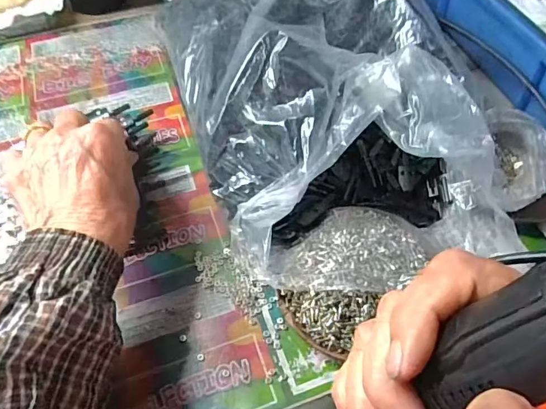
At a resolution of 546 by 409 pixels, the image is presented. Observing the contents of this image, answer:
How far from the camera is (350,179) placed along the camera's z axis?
348 millimetres

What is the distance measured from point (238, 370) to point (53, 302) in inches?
5.06

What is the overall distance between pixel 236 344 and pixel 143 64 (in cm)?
32.0

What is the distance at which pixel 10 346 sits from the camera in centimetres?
19.1

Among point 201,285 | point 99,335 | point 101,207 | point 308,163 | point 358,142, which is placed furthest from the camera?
point 358,142

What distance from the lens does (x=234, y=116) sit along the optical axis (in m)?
0.311

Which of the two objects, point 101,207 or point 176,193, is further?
point 176,193

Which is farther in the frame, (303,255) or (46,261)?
(303,255)

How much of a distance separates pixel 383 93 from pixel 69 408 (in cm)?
26.6

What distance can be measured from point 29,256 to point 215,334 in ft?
0.416

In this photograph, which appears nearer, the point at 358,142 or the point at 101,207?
the point at 101,207

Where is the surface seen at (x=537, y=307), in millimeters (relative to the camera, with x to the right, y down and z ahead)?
(68, 27, 111)

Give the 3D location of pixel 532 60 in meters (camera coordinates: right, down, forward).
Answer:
(0.227, -0.126, 0.376)

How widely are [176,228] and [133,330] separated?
8.4 cm

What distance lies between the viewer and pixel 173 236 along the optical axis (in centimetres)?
34.8

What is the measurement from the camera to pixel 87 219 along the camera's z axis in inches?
9.93

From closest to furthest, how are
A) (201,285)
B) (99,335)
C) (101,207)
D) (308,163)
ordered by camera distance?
(99,335) < (101,207) < (308,163) < (201,285)

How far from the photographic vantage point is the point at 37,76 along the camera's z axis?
0.464 meters

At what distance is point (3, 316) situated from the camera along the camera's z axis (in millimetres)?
208

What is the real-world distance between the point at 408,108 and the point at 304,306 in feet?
0.518

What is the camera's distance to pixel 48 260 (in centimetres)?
23.2

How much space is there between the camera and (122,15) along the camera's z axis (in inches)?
20.50

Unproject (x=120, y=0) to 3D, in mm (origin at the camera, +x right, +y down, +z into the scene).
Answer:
(-182, -244, 533)
